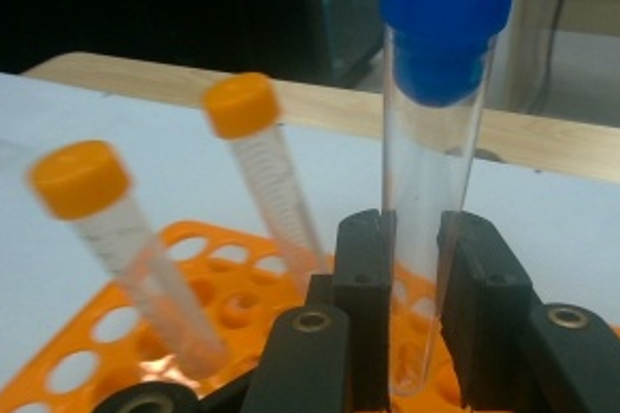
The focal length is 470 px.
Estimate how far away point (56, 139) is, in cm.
38.6
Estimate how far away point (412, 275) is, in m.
0.077
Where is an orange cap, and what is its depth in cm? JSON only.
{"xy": [79, 179], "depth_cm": 10.9}
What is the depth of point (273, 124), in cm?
13.7
